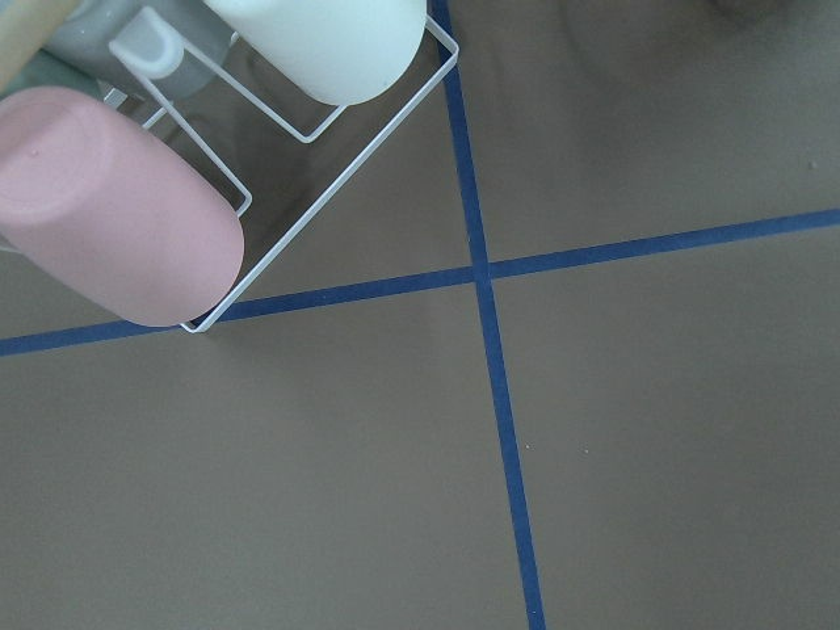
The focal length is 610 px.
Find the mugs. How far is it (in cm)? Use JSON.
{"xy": [110, 209], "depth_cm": 21.6}
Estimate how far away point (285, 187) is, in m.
0.360
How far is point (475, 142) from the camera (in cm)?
36.1
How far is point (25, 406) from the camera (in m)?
0.360
